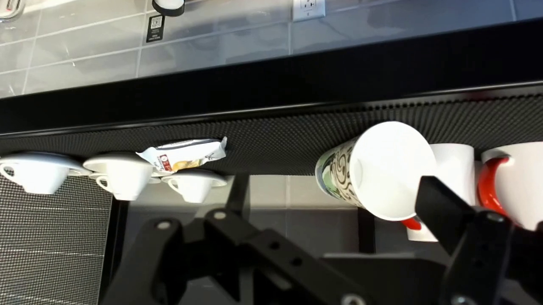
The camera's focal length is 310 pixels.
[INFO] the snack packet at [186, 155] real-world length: 3.4 in.
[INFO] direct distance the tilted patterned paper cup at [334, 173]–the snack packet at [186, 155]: 6.5 in.
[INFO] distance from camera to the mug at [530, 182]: 13.0 in.
